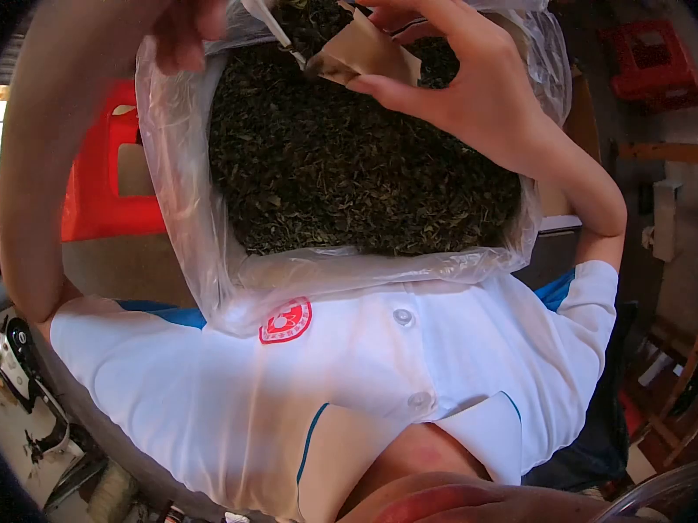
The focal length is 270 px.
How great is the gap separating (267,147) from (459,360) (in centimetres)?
22.1

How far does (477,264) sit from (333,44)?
0.18m

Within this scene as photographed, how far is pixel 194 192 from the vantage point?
0.16 metres

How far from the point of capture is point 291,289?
7.75 inches

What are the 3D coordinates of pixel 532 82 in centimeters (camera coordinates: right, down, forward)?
(13.6, -13.3, 13.0)

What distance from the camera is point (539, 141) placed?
0.366 feet

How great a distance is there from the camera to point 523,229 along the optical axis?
188 millimetres

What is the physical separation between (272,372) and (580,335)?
253 millimetres

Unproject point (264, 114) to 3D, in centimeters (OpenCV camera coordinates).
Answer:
(-7.3, -12.3, 19.4)

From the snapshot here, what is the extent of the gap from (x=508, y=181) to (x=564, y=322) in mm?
134

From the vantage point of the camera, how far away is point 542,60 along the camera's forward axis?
0.12 m

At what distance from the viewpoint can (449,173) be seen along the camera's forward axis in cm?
18.3

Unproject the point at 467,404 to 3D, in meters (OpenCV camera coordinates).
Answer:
(0.076, 0.094, 0.144)

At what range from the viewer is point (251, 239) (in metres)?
0.25

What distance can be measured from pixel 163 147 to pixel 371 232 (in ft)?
0.60

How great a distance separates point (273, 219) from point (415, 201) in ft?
0.40

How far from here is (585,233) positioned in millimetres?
221

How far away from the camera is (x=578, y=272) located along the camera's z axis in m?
0.20
